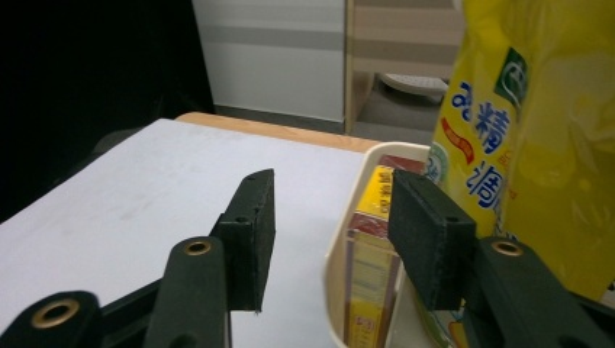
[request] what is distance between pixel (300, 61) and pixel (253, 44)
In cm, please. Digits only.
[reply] 23.1
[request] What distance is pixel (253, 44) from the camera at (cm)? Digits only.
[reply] 140.2
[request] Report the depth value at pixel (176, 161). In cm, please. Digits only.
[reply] 39.2
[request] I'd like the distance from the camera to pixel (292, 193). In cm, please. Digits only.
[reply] 33.6
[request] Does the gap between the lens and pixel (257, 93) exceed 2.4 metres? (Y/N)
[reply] N
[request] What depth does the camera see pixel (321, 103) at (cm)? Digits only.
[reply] 148.1
